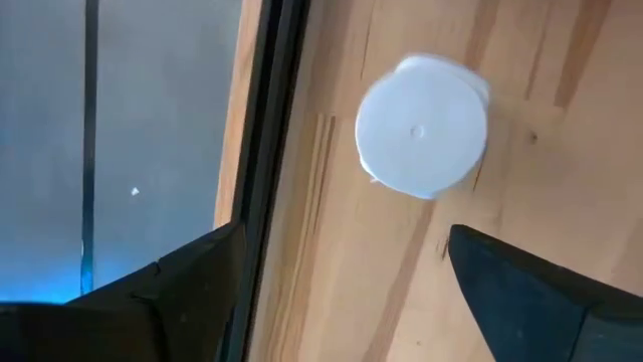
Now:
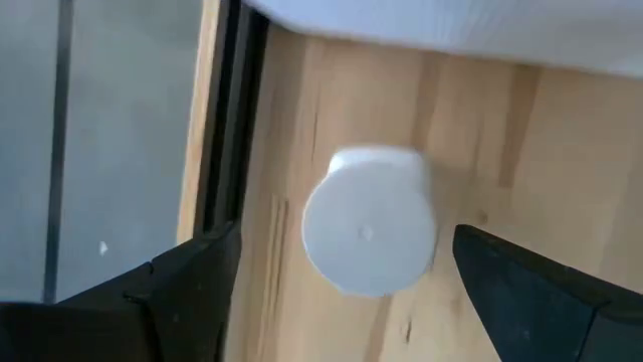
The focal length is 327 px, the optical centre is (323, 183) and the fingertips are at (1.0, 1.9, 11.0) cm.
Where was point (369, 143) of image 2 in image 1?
[425, 53]
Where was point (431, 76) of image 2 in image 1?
out of view
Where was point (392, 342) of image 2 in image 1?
[427, 258]
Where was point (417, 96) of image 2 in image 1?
[477, 7]
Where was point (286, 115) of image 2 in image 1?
[337, 30]
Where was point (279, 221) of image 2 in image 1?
[325, 136]
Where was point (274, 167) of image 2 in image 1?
[322, 84]
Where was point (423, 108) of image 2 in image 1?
[482, 20]
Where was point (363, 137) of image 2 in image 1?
[416, 52]
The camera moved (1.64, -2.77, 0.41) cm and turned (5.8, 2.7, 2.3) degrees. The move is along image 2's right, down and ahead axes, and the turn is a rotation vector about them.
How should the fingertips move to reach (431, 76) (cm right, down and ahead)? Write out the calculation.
Match in image 1: out of view, so can't triangulate
Depth ≈ 15.9 cm
Right of the camera = (x - centre x) * depth / focal length = (431 - 323) * 15.9 / 327 = 5.3 cm
Down from the camera = (y - centre y) * depth / focal length = (76 - 183) * 15.9 / 327 = -5.2 cm
Offset = (right, down, depth) - fingertips = (5.3, -5.2, 15.9) - (1.0, 1.9, 11.0) = (4.3, -7.1, 4.9) cm
Between the fingers? no
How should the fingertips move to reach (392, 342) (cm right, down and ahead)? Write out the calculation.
Match in image 1: (427, 258)
Lens distortion: small
Without the rotation = (427, 258) rotated by (-5.8, -2.7, -2.3) degrees = (417, 288)
Disparity in y = 288 - 342 = -54 px
Pixels from centre = 288 - 183 = 105 px
Depth = (focal length * move down - pixels from centre * move ahead) / disparity = (327 * (-2.77) - 105 * 0.41) / (-54) = (-905.79 - 43.05) / (-54) = -948.84 / (-54) = 17.6 cm
Right of the camera = (x - centre x) * depth / focal length = (392 - 323) * 17.6 / 327 = 3.7 cm
Down from the camera = (y - centre y) * depth / focal length = (342 - 183) * 17.6 / 327 = 8.6 cm
Offset = (right, down, depth) - fingertips = (3.7, 8.6, 17.6) - (1.0, 1.9, 11.0) = (2.7, 6.7, 6.6) cm
Between the fingers? no
